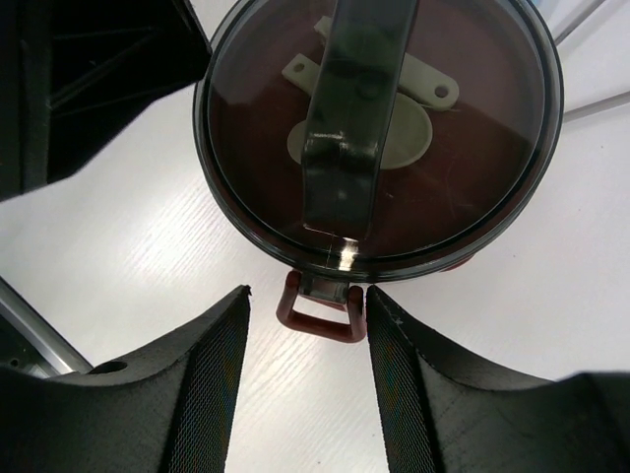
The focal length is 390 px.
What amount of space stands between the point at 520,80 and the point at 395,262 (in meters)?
0.087

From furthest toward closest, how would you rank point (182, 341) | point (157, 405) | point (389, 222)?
point (389, 222) → point (182, 341) → point (157, 405)

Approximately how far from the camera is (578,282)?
298mm

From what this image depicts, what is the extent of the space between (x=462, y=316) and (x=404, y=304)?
1.81 inches

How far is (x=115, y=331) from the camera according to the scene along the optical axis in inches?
13.11

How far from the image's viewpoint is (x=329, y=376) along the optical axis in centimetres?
30.8

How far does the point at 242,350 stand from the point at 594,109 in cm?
34.9

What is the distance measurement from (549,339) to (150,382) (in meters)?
0.316

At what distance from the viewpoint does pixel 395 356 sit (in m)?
0.099

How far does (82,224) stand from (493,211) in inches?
13.77

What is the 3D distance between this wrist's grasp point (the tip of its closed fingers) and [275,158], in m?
0.058

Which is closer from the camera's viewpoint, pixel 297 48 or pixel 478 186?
pixel 478 186

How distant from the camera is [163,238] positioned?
34.1cm

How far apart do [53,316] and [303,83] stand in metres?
0.319

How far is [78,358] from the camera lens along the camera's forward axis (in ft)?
1.096

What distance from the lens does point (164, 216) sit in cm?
34.4

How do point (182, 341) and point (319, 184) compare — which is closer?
point (182, 341)

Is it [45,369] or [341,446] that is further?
[45,369]

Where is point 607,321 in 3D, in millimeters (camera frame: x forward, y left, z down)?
(292, -224, 63)

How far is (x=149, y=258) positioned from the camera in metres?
0.340

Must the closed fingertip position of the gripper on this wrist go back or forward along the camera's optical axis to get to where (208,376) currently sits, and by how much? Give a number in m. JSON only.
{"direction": "back", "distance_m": 0.060}

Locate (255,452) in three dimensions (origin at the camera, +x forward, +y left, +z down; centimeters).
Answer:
(30.5, 4.7, 17.0)

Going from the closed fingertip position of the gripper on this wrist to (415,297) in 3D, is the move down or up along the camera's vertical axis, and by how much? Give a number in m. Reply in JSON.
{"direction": "down", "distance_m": 0.026}

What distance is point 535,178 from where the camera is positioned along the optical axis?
14.2 centimetres

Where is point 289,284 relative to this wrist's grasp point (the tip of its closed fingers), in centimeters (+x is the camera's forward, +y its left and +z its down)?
(-0.2, 0.6, -0.3)

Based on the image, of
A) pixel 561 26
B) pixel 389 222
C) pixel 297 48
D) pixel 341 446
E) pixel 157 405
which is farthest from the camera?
pixel 561 26

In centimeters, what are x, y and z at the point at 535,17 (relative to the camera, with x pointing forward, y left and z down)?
(14.3, -8.3, -8.4)
